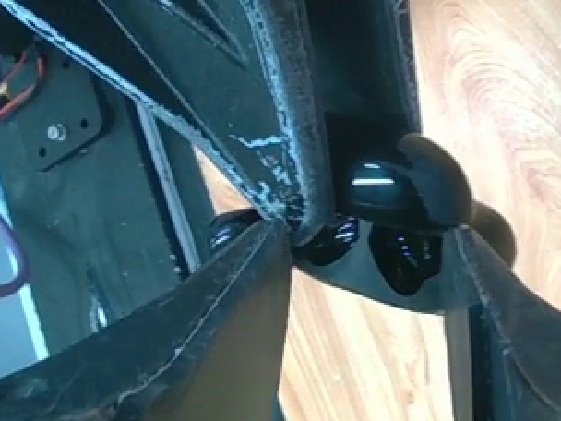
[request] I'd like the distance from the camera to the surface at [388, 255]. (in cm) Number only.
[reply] 15.7
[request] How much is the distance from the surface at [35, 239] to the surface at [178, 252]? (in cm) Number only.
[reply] 11.0
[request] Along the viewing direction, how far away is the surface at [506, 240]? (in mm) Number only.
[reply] 162
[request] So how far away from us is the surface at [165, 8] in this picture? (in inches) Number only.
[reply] 5.8
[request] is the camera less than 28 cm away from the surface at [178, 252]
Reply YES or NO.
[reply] NO.
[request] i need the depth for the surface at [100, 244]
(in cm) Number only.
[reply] 49.4
